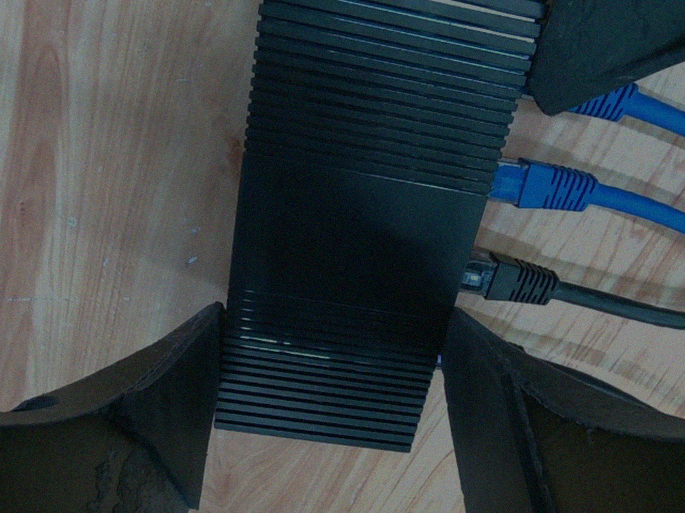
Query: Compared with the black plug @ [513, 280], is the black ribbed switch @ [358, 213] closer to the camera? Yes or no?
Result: yes
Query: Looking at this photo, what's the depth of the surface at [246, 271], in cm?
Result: 12.7 centimeters
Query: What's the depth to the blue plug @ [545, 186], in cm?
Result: 13.1 centimeters
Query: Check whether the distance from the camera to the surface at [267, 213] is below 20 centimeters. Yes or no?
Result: yes
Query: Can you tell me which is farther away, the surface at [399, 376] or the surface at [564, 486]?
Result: the surface at [399, 376]
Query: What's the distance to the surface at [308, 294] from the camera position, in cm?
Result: 13.0 centimeters
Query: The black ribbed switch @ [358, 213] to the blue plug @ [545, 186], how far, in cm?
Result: 5.4 centimeters
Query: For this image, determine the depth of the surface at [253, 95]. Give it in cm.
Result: 11.1 centimeters
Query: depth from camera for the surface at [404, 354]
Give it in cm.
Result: 13.8 centimeters
